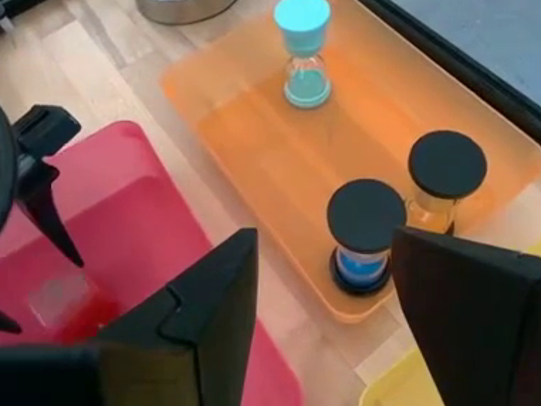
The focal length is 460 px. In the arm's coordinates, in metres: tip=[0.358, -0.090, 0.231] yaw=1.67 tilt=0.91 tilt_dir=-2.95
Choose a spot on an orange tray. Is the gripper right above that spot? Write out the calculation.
Orange tray: pixel (261, 129)
Going straight down, the gripper lands at: (345, 381)
Error right in the picture: about -0.065 m
Error up in the picture: about 0.215 m
Picture right, in the arm's axes = (cos(yaw), sin(yaw)) = (cos(1.67), sin(1.67)) = (-0.099, 0.995)
Picture up, in the arm's axes = (-sin(yaw), cos(yaw)) = (-0.995, -0.099)
Move = error right * picture right + error up * picture up = -0.065 * (-0.099, 0.995) + 0.215 * (-0.995, -0.099) = (-0.207, -0.086) m
Target = tip + move = (0.358, -0.090) + (-0.207, -0.086) = (0.151, -0.176) m
Length of the move = sqrt((-0.207)^2 + (-0.086)^2) = 0.224 m
Lined up (within 0.02 m)? 0.224 >= 0.02, so no
